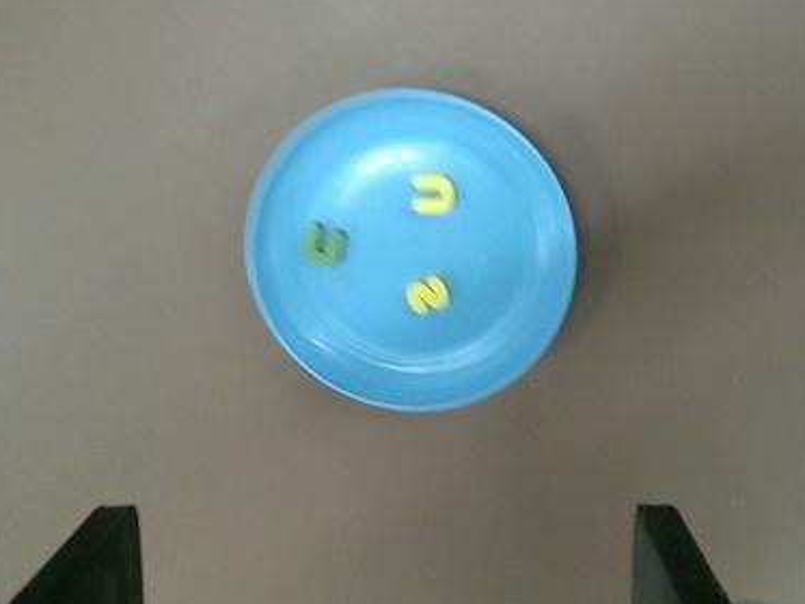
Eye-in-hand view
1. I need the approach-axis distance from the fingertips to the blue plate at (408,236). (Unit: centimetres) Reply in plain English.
35.2 centimeters forward.
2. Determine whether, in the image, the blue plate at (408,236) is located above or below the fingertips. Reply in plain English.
In the image, the blue plate at (408,236) is above the fingertips.
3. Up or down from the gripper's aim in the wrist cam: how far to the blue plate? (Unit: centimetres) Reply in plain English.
Estimate: 1.4 centimeters up.
